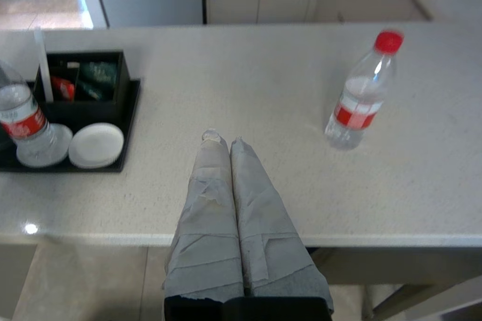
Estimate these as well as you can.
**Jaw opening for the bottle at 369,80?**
Around 6.3 cm.

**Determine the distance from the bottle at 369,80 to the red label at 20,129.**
Around 54.8 cm.

